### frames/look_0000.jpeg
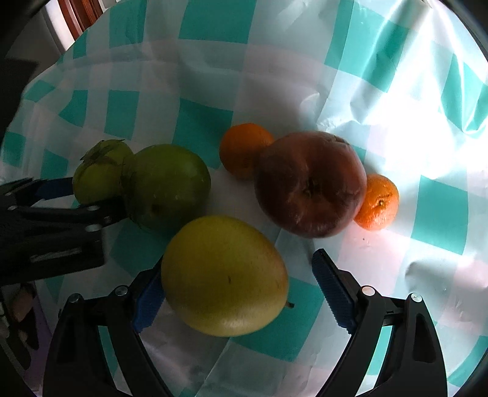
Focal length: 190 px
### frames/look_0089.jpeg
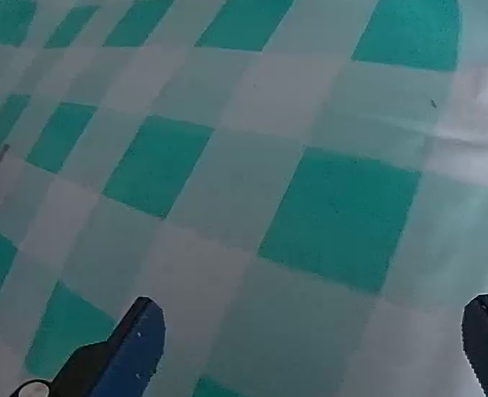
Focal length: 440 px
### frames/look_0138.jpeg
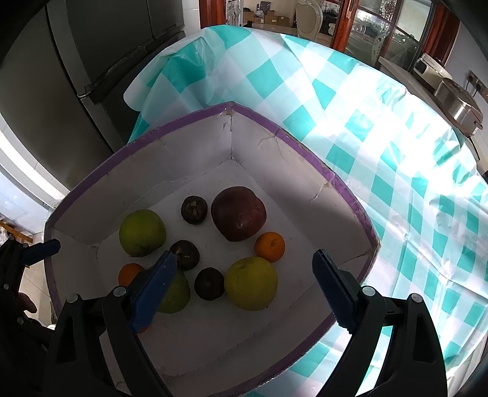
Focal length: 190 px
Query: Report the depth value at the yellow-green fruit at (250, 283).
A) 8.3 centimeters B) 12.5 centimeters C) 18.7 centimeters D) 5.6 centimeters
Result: C)
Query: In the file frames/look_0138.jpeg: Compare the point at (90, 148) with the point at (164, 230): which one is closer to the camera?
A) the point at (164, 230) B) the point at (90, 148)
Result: A)
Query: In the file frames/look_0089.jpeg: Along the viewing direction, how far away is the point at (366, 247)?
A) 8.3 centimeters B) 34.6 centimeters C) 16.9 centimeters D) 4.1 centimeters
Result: C)
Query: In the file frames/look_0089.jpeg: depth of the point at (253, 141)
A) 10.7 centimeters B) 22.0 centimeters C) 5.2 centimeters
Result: B)
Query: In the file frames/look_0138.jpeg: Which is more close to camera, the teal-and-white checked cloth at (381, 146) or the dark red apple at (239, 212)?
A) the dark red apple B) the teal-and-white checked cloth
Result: A)
